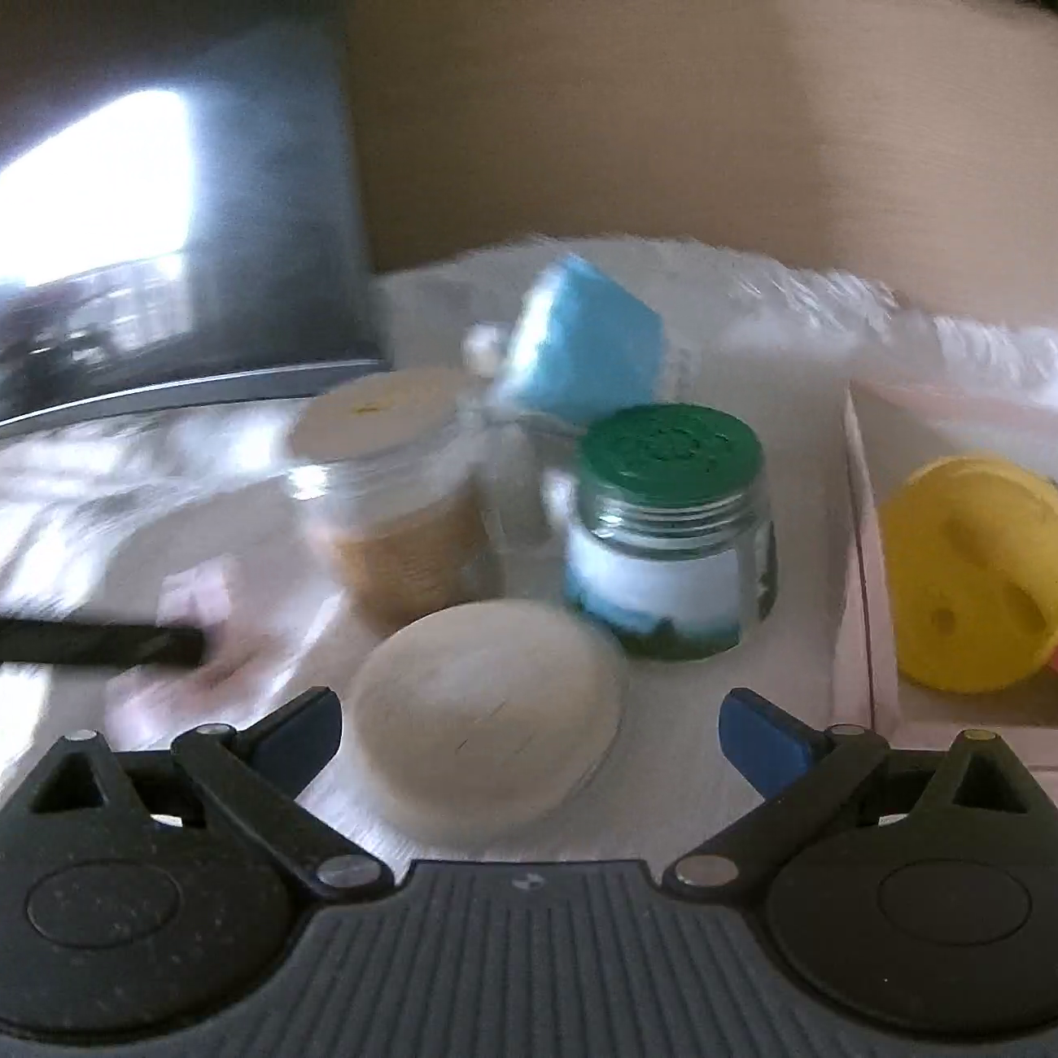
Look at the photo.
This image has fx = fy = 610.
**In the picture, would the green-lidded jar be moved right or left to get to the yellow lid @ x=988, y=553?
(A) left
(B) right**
B

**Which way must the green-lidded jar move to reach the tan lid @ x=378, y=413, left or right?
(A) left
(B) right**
A

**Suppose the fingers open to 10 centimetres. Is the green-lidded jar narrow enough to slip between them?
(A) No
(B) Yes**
B

